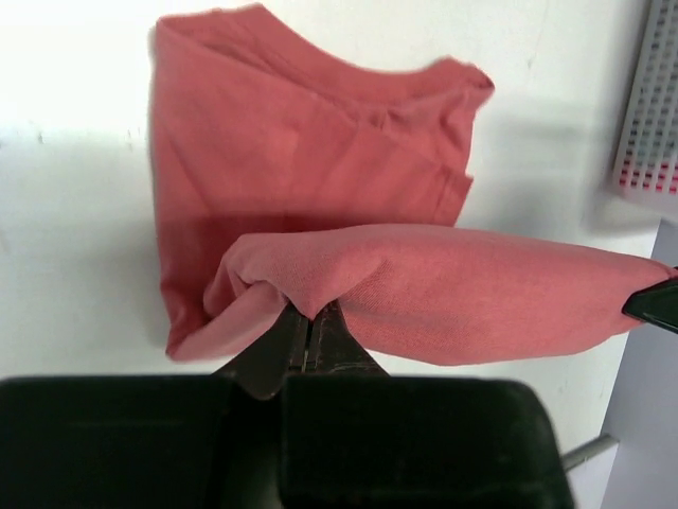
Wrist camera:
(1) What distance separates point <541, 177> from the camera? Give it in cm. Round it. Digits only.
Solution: 42
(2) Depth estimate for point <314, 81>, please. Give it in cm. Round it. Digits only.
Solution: 28
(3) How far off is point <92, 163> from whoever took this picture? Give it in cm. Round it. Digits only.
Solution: 23
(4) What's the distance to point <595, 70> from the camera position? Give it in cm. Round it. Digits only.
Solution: 41
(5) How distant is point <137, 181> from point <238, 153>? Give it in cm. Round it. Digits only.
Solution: 6
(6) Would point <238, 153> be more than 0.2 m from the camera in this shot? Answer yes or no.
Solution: yes
